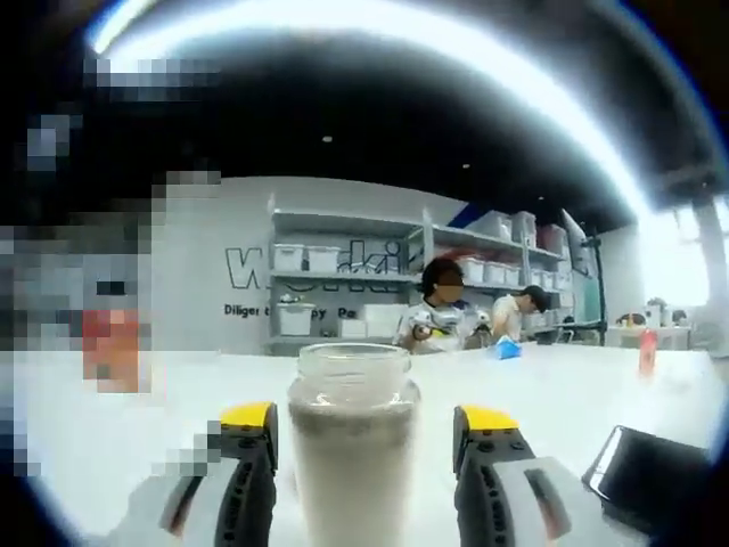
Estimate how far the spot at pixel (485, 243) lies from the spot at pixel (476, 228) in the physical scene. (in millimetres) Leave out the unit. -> 663
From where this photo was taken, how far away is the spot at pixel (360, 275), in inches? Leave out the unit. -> 85.7
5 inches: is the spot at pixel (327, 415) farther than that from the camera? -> No
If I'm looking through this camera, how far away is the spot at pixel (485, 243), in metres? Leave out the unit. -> 2.665
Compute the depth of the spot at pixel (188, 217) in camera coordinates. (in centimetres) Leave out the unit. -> 208.4
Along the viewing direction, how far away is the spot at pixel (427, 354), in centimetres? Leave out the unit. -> 100.3
